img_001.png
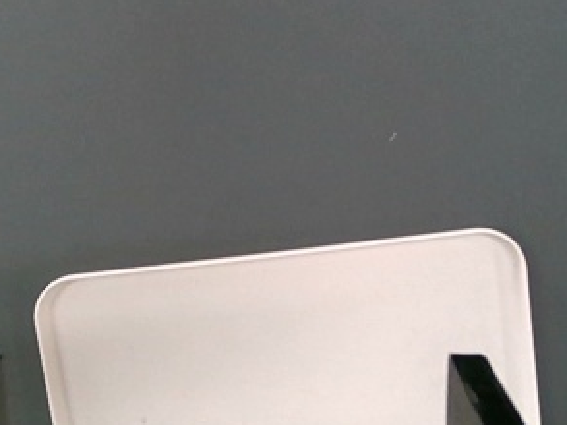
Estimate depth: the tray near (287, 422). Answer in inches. around 24.4 inches
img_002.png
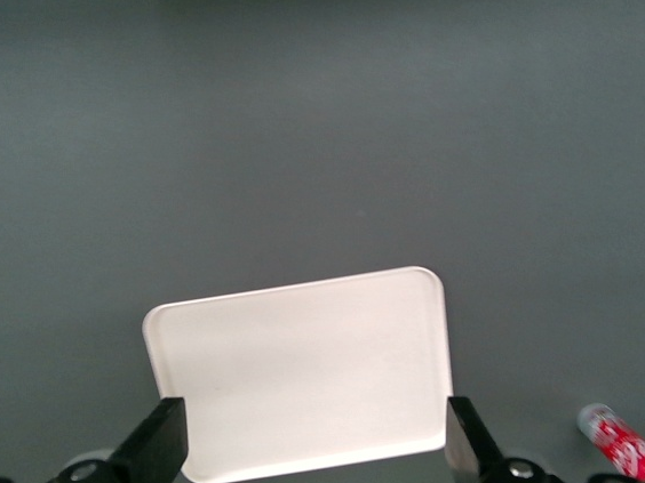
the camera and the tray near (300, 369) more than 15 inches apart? yes
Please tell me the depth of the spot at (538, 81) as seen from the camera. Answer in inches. around 20.8 inches
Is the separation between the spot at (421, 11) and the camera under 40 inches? yes
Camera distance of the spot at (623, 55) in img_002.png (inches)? around 20.7 inches
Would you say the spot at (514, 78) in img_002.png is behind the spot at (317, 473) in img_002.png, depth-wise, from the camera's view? no
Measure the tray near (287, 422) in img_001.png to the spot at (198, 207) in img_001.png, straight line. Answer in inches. around 7.4 inches
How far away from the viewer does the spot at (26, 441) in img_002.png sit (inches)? around 23.4 inches
